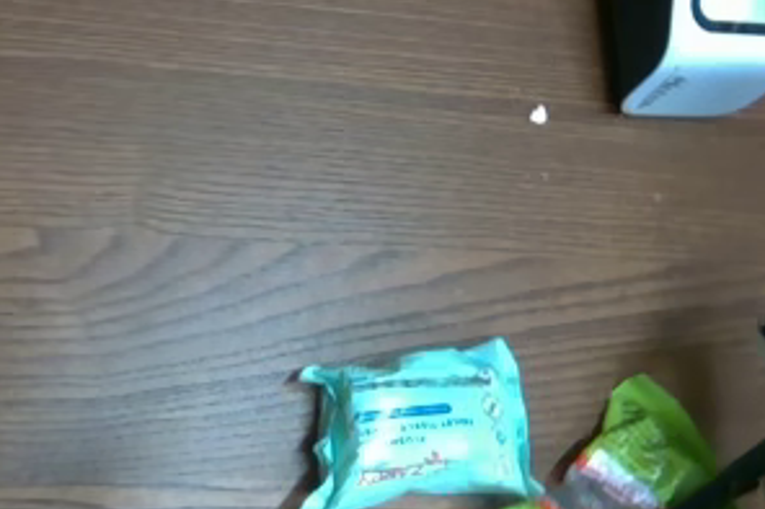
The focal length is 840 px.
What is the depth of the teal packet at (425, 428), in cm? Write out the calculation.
Real size ≈ 10.5 cm
Edges: (315, 442), (525, 416)
Apparent size = sqrt((525 - 315)^2 + (442 - 416)^2) = 212 px
Distance = focal length * real size / apparent size = 840 * 10.5 / 212 = 41.6 cm
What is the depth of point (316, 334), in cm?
43.3
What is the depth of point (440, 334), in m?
0.45
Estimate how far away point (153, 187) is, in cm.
42.5
